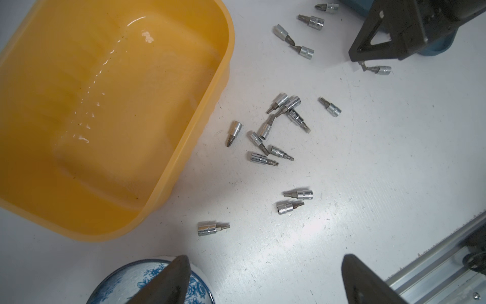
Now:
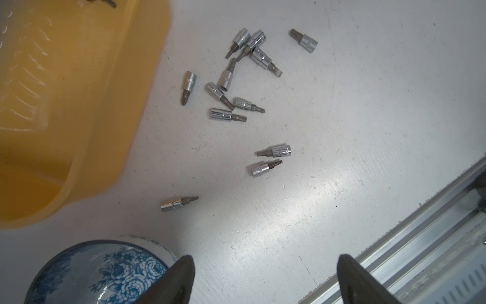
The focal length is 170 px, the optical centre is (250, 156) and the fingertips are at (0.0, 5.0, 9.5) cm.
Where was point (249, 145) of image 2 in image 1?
[277, 186]
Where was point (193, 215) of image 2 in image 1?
[222, 242]
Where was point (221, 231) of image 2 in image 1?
[244, 259]
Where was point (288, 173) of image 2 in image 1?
[308, 213]
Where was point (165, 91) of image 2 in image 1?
[214, 133]
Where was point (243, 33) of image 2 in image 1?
[283, 96]
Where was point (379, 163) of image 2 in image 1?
[385, 213]
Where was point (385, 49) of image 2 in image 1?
[394, 121]
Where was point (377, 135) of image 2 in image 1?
[384, 190]
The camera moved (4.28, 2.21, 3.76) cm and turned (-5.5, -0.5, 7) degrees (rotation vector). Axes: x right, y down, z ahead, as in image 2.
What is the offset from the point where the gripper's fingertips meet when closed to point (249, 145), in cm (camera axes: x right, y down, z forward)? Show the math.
Match in image 1: (277, 186)
Lens distortion: small
Without the rotation = (277, 186) rotated by (5.5, 0.5, -7) degrees = (281, 166)
Disparity in x = 281 − 249 = 32 px
Pixels from centre = 281 − 250 = 31 px
Depth = (focal length × move right − pixels from centre × move ahead) / disparity = (170 × 4.28 − 31 × 3.76) / 32 = (727.6 − 116.56) / 32 = 611.04 / 32 = 19.1 cm
Right of the camera = (x − centre x) × depth / focal length = (249 − 250) × 19.1 / 170 = -0.1 cm
Down from the camera = (y − centre y) × depth / focal length = (145 − 156) × 19.1 / 170 = -1.2 cm
Offset = (right, down, depth) − fingertips = (-0.1, -1.2, 19.1) − (0.0, 5.0, 9.5) = (-0.1, -6.2, 9.6) cm
Between the fingers? no
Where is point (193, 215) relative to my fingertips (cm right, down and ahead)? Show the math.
Match in image 1: (222, 242)
Lens distortion: small
Without the rotation = (222, 242) rotated by (5.5, 0.5, -7) degrees = (234, 225)
Disparity in x = 234 − 193 = 41 px
Pixels from centre = 234 − 250 = -16 px
Depth = (focal length × move right − pixels from centre × move ahead) / disparity = (170 × 4.28 − (-16) × 3.76) / 41 = (727.6 − (-60.16)) / 41 = 787.76 / 41 = 19.2 cm
Right of the camera ≈ -6.4 cm
Down from the camera ≈ 6.2 cm
Offset = (right, down, depth) − fingertips = (-6.4, 6.2, 19.2) − (0.0, 5.0, 9.5) = (-6.4, 1.2, 9.7) cm
Between the fingers? no
